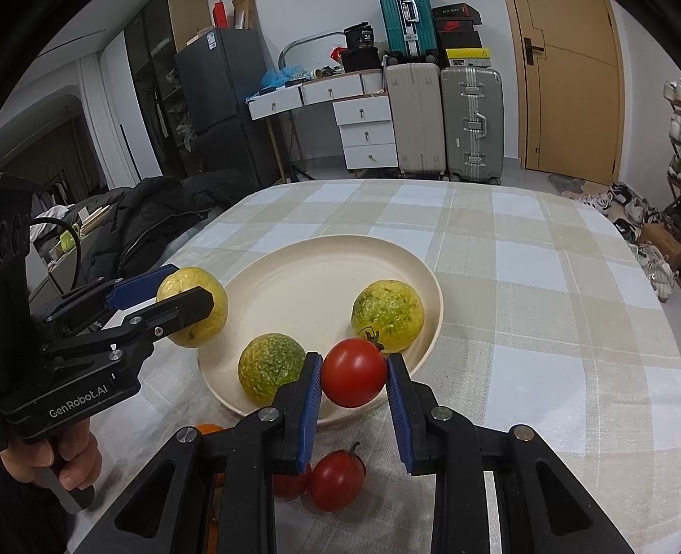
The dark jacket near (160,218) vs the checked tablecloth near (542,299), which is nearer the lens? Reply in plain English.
In the comparison between the dark jacket near (160,218) and the checked tablecloth near (542,299), the closer to the camera is the checked tablecloth.
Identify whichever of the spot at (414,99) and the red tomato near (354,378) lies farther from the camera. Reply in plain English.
When the spot at (414,99) and the red tomato near (354,378) are compared by camera distance, the farther is the spot at (414,99).
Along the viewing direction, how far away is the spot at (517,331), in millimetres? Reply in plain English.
The camera sees the spot at (517,331) at a depth of 155 millimetres.
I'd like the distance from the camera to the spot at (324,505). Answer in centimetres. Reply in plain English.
From the lens, the spot at (324,505) is about 8.9 centimetres away.
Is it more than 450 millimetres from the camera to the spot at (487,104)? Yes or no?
Yes
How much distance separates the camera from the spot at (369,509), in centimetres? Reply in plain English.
The distance from the camera to the spot at (369,509) is 9.5 centimetres.
